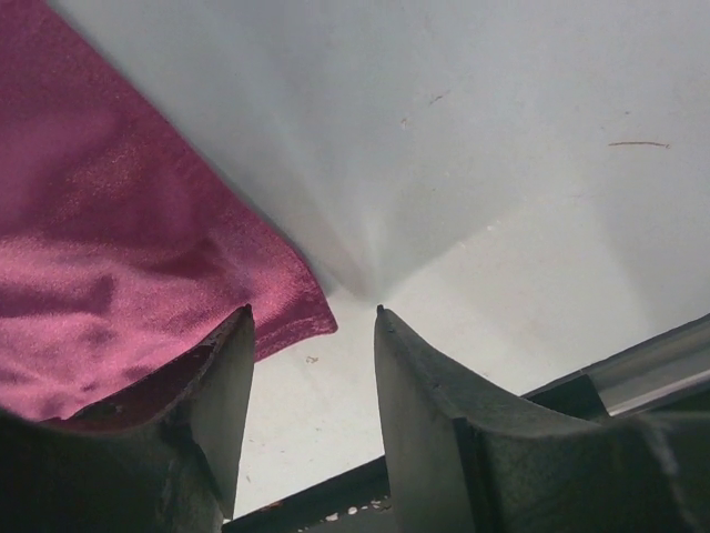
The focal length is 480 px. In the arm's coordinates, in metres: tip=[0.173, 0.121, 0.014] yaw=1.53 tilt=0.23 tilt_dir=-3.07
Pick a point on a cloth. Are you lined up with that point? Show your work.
Cloth: pixel (58, 249)
Going straight down, the gripper lands at: (314, 303)
Offset right in the image ≈ -0.077 m
Offset up in the image ≈ 0.022 m
Image right, in the arm's axes = (cos(yaw), sin(yaw)) = (cos(1.53), sin(1.53)) = (0.041, 0.999)
Image up, in the arm's axes = (-sin(yaw), cos(yaw)) = (-0.999, 0.041)
Move = offset right · image right + offset up · image up = -0.077 · (0.041, 0.999) + 0.022 · (-0.999, 0.041) = (-0.025, -0.076) m
New position = tip + move = (0.173, 0.121) + (-0.025, -0.076) = (0.148, 0.045) m
Distance to move = √((-0.025)² + (-0.076)²) = 0.080 m
Lined up (within 0.02 m)? 0.080 ≥ 0.02, so no
